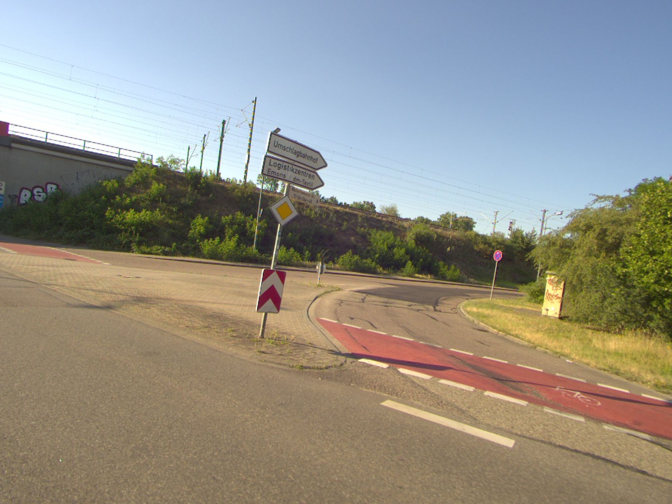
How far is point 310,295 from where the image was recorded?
1598 centimetres

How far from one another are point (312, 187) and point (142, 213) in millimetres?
23550

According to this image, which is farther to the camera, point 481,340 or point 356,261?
point 356,261

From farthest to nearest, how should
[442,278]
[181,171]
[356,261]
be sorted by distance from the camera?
[442,278], [181,171], [356,261]

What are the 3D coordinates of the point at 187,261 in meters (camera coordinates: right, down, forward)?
(-8.79, 0.56, 24.22)

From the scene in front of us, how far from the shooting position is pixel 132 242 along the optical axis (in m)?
26.3

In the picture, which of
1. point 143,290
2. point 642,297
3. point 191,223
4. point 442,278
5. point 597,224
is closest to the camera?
point 143,290

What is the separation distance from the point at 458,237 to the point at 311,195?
48.1m

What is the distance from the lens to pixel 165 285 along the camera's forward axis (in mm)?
13070

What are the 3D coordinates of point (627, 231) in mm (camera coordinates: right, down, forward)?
(10150, -692, 14713)

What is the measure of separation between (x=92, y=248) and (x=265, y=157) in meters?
22.7

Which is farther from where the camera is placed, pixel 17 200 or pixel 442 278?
pixel 442 278

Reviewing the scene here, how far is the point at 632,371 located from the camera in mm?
9634

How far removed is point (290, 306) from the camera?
12.3m

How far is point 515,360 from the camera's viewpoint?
9.38m

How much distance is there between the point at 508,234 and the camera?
5903 cm

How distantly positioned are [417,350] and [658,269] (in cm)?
934

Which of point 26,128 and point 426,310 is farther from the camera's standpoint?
point 26,128

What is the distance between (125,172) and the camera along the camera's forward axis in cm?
3535

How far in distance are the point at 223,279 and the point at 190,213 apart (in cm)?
1625

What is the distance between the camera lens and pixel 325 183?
26.2ft

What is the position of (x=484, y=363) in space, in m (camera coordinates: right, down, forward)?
(3.01, 2.17, 8.43)

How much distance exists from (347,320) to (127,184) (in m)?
27.5
